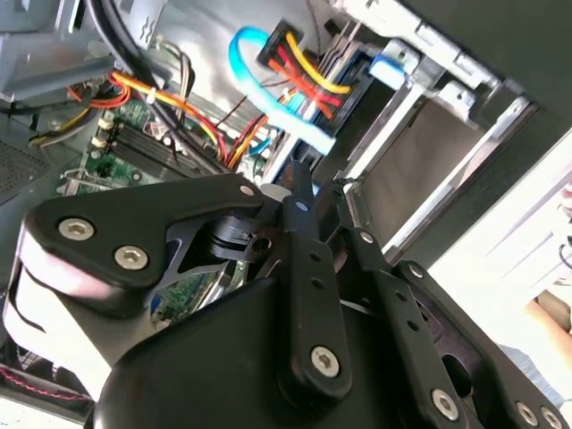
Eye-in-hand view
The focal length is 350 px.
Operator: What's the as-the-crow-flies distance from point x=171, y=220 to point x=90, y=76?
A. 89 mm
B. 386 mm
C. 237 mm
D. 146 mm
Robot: C
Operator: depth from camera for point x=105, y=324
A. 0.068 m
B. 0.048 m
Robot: A
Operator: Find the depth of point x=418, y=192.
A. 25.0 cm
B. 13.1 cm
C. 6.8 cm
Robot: A
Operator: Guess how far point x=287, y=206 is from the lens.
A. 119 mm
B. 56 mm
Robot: A
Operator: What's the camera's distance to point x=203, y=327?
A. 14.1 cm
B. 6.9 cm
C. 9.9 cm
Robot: B
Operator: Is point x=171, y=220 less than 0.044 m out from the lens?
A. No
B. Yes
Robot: A
